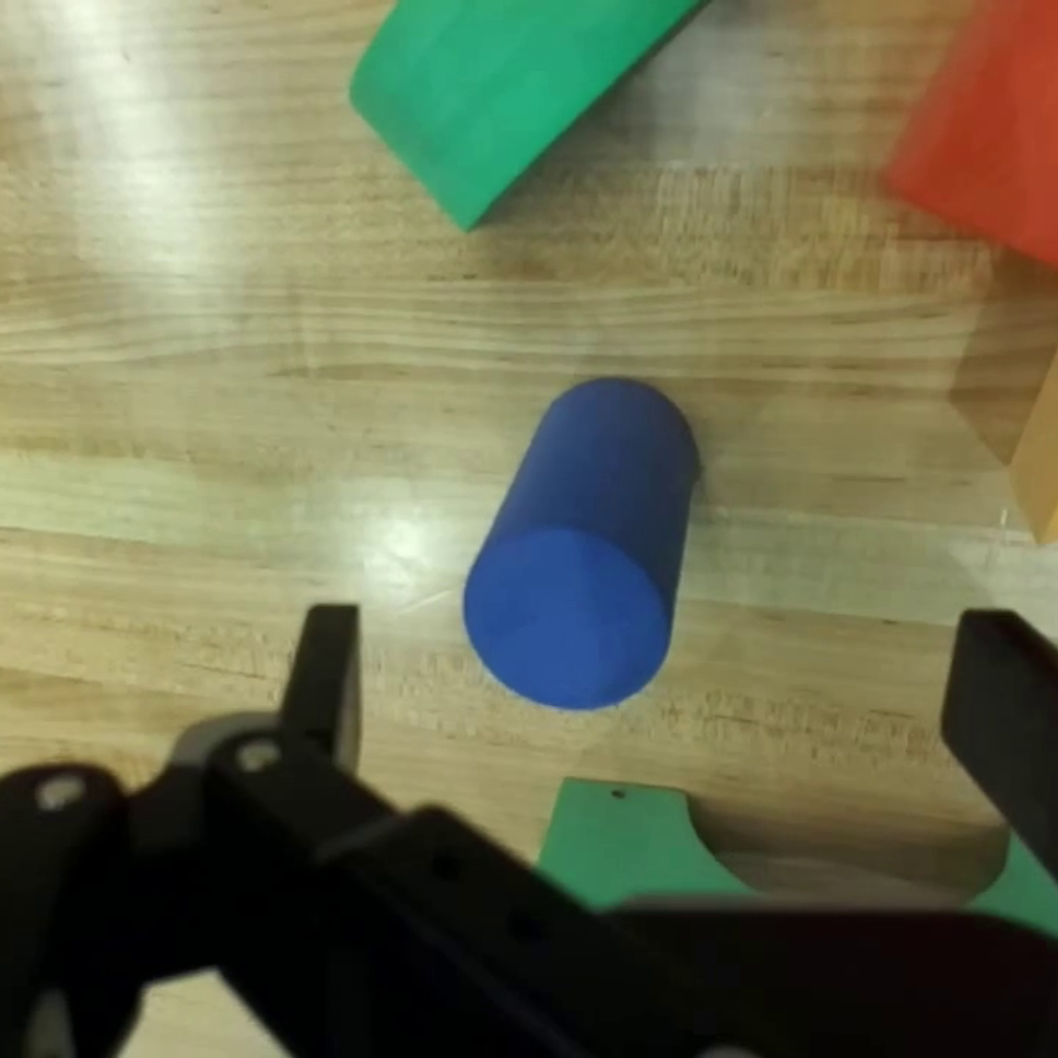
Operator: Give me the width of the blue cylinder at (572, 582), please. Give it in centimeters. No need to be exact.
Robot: 3 centimeters
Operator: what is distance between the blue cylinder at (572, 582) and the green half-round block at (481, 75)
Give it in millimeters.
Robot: 91 millimeters
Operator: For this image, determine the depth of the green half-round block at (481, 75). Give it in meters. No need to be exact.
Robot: 0.19 meters
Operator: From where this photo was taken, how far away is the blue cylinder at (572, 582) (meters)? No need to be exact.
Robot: 0.19 meters
